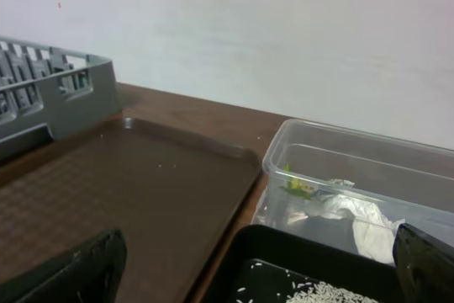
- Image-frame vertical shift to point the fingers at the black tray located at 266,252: down
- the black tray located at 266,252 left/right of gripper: right
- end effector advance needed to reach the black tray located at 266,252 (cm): 13.9
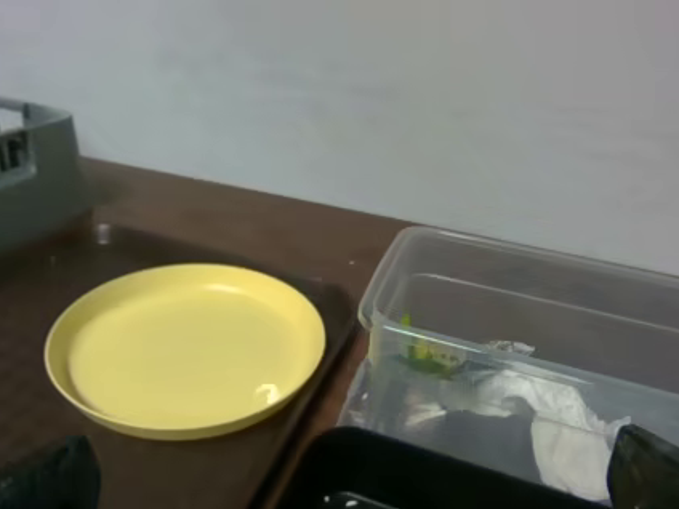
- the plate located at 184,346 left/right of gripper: left
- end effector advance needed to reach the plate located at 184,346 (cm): 25.0
